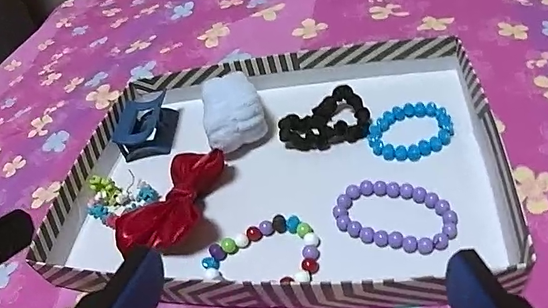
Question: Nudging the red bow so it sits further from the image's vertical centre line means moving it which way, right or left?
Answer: left

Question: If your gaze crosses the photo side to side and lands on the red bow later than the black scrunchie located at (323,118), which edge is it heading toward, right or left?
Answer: left

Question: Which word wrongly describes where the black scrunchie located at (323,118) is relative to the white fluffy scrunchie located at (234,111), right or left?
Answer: left

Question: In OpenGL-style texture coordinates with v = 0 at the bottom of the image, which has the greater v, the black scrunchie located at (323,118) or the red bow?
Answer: the black scrunchie

